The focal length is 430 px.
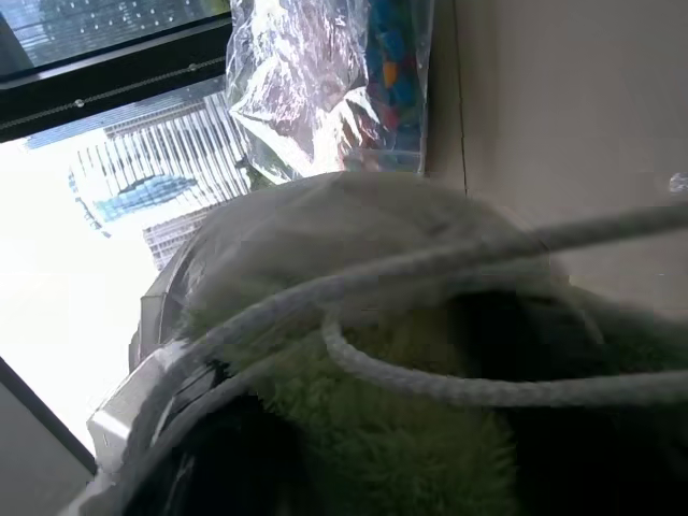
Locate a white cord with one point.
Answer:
[430,270]

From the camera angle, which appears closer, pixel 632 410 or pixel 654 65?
pixel 632 410

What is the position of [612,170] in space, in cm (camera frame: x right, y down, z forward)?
(7.3, -2.3, 11.2)

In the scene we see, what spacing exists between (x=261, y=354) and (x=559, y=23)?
115mm

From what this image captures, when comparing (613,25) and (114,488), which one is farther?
(613,25)

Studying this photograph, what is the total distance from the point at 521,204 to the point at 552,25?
0.189 ft

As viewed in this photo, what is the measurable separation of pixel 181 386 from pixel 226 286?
0.056 feet

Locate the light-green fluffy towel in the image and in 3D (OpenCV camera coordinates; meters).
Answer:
[398,431], at (0.008, 0.023, 0.056)

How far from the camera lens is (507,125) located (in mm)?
145

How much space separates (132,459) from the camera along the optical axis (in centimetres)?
6.3

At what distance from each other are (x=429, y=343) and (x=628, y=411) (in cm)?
2.8

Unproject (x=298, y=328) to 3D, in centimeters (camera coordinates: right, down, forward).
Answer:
(-0.6, 1.1, 6.3)

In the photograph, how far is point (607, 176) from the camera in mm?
114

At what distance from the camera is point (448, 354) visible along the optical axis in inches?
2.52

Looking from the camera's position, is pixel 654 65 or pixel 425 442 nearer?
pixel 425 442

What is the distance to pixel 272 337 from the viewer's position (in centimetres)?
6.2

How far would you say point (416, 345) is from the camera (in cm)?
6.3

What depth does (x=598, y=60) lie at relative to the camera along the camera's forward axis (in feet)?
0.34

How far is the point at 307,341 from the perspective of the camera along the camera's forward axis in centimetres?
6.0
